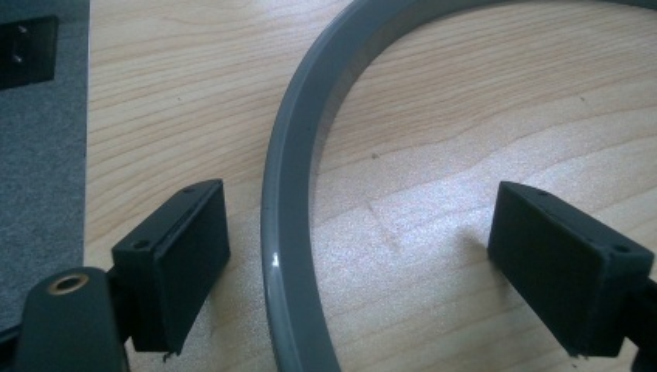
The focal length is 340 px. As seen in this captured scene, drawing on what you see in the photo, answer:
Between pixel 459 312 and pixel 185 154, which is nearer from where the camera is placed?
pixel 459 312

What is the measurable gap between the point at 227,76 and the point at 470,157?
100 millimetres

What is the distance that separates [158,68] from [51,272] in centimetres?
81.5

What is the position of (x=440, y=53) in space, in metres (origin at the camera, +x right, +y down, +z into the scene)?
(0.048, -0.057, 0.144)

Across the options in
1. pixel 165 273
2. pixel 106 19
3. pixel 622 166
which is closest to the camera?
pixel 165 273

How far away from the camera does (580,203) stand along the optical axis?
111 mm

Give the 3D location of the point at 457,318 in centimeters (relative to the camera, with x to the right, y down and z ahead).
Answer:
(3.7, 3.7, 9.5)

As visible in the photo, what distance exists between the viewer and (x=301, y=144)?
9.7cm

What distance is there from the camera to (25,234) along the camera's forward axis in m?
0.753

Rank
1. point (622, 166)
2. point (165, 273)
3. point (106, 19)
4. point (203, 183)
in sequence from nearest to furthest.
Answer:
point (165, 273), point (203, 183), point (622, 166), point (106, 19)

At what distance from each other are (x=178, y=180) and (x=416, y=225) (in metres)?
0.081

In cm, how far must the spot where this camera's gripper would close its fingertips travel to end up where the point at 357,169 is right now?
1.4

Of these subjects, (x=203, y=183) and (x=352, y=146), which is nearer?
(x=203, y=183)

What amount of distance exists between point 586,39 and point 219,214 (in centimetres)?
17.2

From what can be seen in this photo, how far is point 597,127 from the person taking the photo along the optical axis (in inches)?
4.95

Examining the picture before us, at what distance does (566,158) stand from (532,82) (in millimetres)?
37

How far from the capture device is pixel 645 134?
12.5cm

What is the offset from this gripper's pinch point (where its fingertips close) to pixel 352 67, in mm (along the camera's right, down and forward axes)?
(-1, -51, 10)

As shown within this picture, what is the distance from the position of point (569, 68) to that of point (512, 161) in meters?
0.059

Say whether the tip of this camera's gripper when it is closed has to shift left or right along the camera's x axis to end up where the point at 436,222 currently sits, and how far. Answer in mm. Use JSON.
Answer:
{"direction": "right", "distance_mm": 25}

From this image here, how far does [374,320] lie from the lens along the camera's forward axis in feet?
0.310

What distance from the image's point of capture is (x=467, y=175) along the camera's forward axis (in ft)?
0.381

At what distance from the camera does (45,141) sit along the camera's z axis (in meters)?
0.869

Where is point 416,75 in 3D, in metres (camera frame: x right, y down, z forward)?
(0.036, -0.046, 0.138)

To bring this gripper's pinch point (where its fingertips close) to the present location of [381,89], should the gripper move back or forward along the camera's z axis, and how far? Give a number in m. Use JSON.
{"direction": "forward", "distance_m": 0.021}

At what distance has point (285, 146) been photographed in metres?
0.093

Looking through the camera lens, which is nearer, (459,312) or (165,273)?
(165,273)
